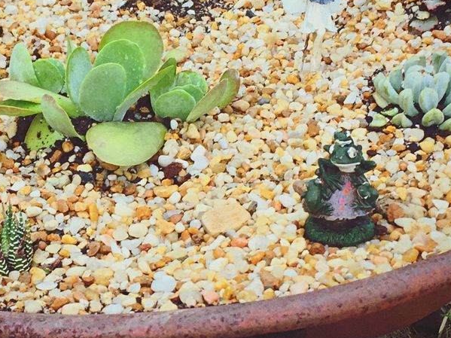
How wide is the green frog figurine at (341, 196), for grasping purposes? Round it.
That'd be about 2 in.
Give an estimate of the overall length of the green frog figurine at (341, 196). Round it.
Probably 3 in.
